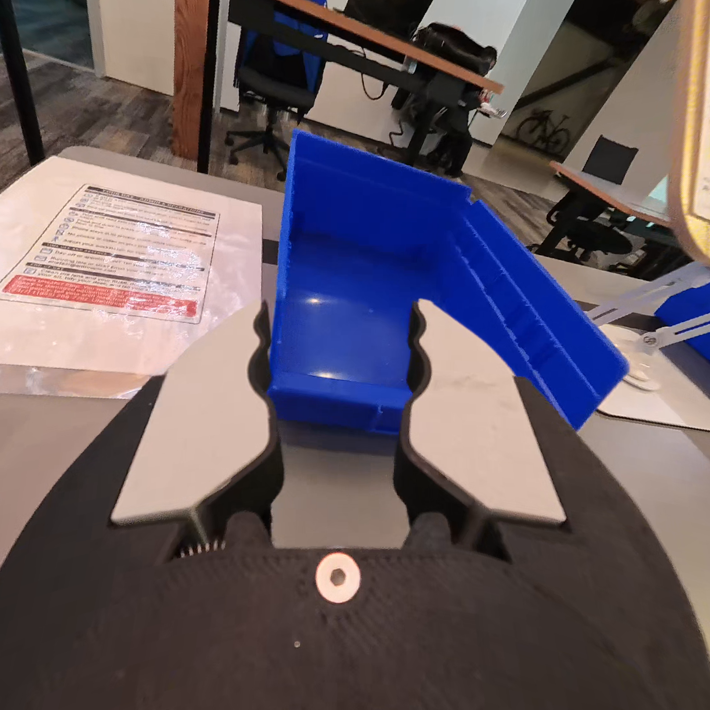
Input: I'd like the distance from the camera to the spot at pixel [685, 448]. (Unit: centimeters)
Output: 36.7 centimeters or so.
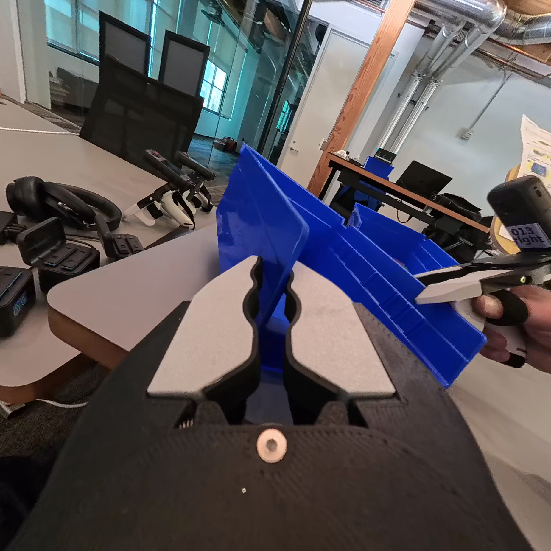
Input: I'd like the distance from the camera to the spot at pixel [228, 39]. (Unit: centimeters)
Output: 476.7 centimeters or so.
